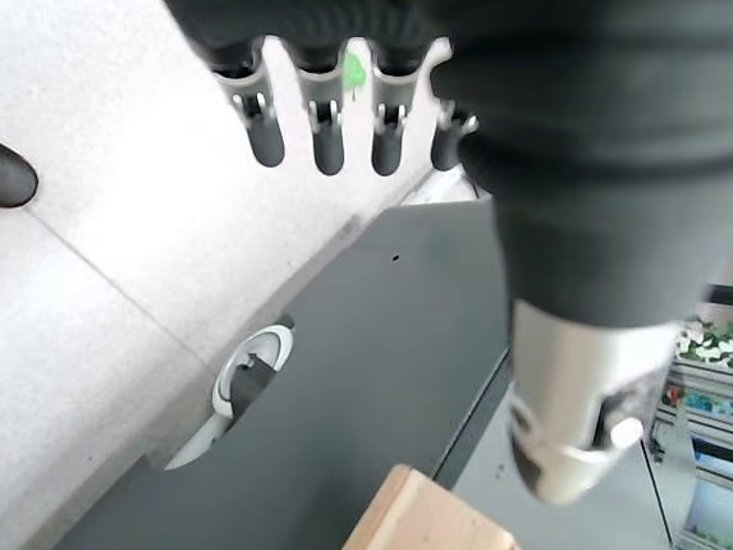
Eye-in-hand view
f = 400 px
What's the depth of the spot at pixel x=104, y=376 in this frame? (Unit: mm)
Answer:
519
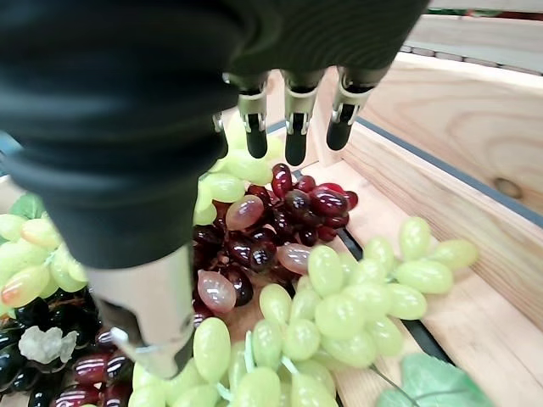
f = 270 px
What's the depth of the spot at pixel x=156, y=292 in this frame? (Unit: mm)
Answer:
68
